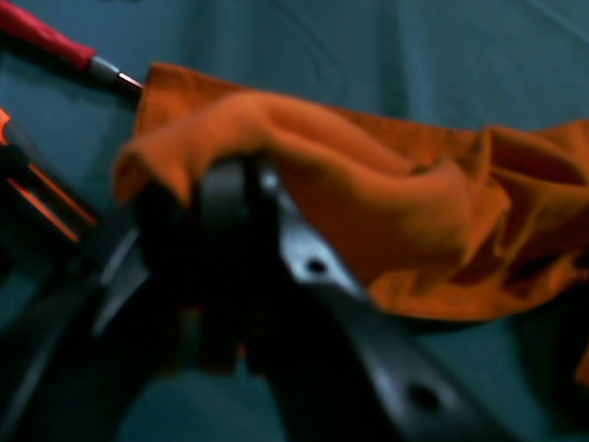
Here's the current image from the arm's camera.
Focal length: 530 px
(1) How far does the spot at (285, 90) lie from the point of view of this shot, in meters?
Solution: approximately 0.368m
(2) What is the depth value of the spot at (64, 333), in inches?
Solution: approximately 2.7in
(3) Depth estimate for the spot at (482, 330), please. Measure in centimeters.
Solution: approximately 32.0cm
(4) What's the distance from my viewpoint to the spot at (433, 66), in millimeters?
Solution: approximately 403mm
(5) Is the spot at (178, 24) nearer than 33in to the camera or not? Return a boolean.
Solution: true
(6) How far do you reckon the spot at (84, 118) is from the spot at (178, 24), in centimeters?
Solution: approximately 9.9cm
